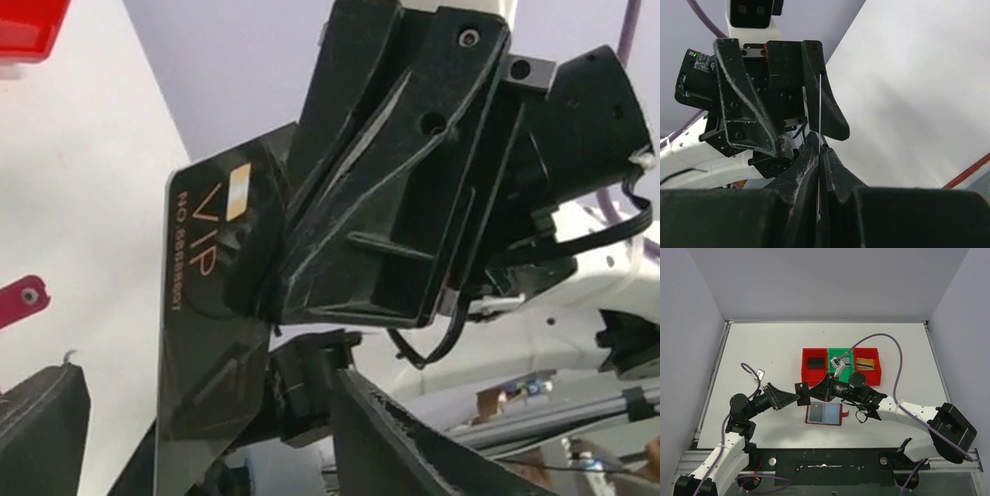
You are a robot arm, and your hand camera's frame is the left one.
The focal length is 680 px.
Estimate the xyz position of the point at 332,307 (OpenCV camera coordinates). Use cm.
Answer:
(0.0, 1.7, 20.2)

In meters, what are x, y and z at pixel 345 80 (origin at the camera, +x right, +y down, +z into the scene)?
(0.004, -0.051, 0.217)

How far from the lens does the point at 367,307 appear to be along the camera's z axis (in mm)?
217

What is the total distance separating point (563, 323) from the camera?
534mm

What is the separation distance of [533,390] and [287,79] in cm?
47.4

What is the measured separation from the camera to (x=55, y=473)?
114mm

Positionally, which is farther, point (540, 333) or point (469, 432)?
point (469, 432)

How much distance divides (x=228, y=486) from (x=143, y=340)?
17.2cm

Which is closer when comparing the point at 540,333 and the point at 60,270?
the point at 60,270

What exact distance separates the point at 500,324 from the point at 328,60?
0.359 metres

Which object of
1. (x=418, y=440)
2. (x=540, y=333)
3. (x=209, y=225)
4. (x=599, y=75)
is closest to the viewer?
(x=418, y=440)

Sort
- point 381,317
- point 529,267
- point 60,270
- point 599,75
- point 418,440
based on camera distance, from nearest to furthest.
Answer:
point 418,440
point 381,317
point 599,75
point 529,267
point 60,270

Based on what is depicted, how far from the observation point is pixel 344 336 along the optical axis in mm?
564

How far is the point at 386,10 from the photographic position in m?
0.225

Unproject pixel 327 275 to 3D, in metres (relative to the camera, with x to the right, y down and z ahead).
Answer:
(-0.002, 0.008, 0.194)

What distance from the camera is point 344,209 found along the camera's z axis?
0.616ft

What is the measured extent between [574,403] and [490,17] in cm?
72.3

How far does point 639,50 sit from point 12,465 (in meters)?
0.799

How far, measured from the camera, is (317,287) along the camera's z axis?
0.190 meters

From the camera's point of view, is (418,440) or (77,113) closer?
(418,440)

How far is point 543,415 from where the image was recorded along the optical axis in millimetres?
855

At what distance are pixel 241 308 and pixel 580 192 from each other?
0.668 ft

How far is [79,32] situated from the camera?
0.615 metres
